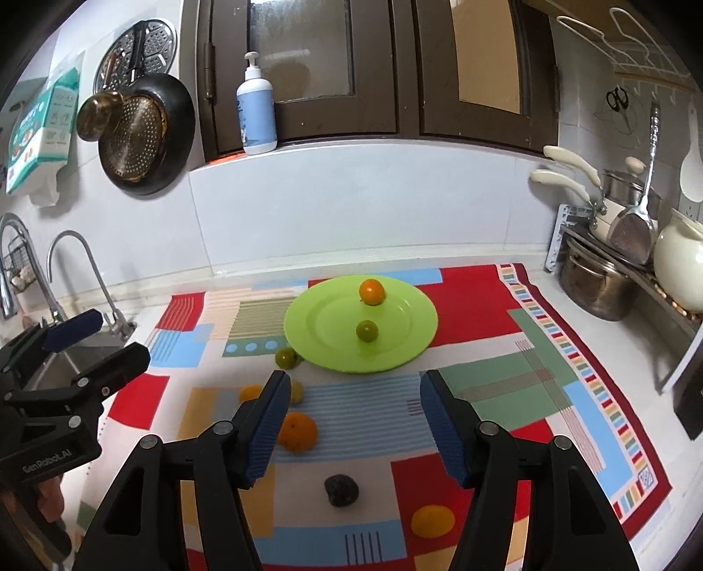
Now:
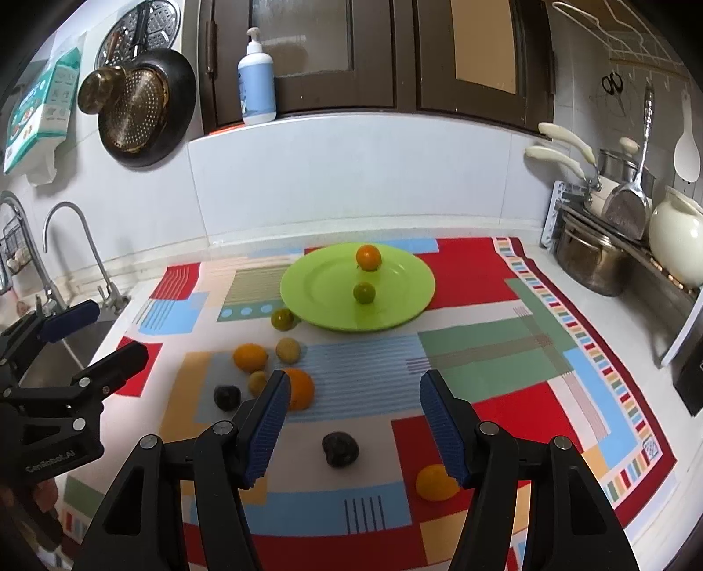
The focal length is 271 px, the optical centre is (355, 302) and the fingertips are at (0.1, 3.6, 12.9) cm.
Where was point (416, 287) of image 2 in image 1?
[419, 323]
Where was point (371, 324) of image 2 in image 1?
[374, 364]
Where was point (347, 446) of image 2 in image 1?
[348, 488]
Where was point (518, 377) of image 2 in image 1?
[517, 416]
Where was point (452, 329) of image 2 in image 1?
[454, 367]
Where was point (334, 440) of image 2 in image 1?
[335, 483]
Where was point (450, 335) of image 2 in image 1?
[452, 373]
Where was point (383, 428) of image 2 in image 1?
[383, 471]
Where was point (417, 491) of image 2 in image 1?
[412, 530]
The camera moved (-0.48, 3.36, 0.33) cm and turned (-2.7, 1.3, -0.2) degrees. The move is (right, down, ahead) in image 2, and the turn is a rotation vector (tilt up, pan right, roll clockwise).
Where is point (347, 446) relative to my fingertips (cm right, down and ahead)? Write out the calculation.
In image 1: (348, 488)
Lens distortion: too large to triangulate
Estimated depth ≈ 18.8 cm
Right of the camera ≈ -0.7 cm
Down from the camera ≈ 11.2 cm
Offset = (right, down, depth) − fingertips = (-0.7, 11.2, 18.8) − (0.1, 3.6, 12.9) = (-0.8, 7.6, 5.9) cm
Would closing now pinch that exact spot? no
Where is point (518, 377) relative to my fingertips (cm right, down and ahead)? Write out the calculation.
In image 1: (517, 416)
Lens distortion: too large to triangulate
Estimated depth ≈ 25.3 cm
Right of the camera ≈ 18.0 cm
Down from the camera ≈ 8.4 cm
Offset = (right, down, depth) − fingertips = (18.0, 8.4, 25.3) − (0.1, 3.6, 12.9) = (17.9, 4.8, 12.4) cm
Would closing now pinch that exact spot? no
